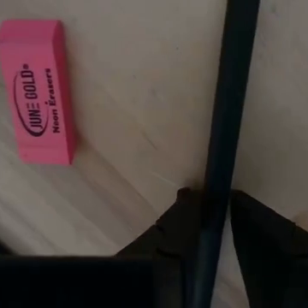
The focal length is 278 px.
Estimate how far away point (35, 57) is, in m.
0.088
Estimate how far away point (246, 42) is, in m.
0.084
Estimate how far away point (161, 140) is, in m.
0.099
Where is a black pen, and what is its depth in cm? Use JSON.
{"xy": [221, 128], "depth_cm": 9.2}
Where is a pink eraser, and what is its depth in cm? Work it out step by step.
Pixel: (36, 89)
Opposite edges: (27, 20), (45, 163)
Apparent size = √((45 − 27)² + (163 − 20)²) = 144 px
Physical size ≈ 4.7 cm
Depth = focal length × physical size ÷ apparent size = 278 × 4.7 ÷ 144 = 9.1 cm
